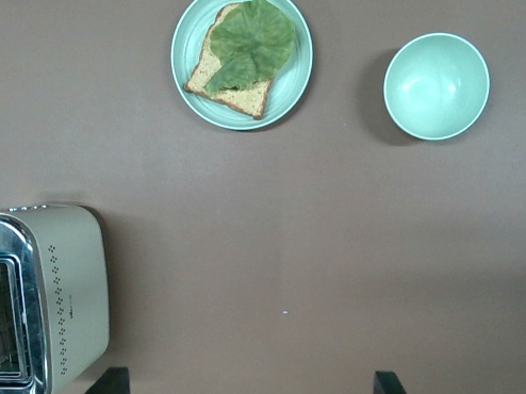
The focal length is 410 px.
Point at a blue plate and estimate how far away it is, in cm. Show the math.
Position in the image: (292, 79)
Opposite edges: (171, 55), (312, 55)
Span in the image = 312 - 171 = 141 px
Actual span ≈ 19.8 cm
Depth = focal length × actual span / span in the image = 410 × 19.8 / 141 = 57.6 cm
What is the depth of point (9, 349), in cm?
50.1
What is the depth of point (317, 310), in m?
0.635
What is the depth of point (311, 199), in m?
0.613
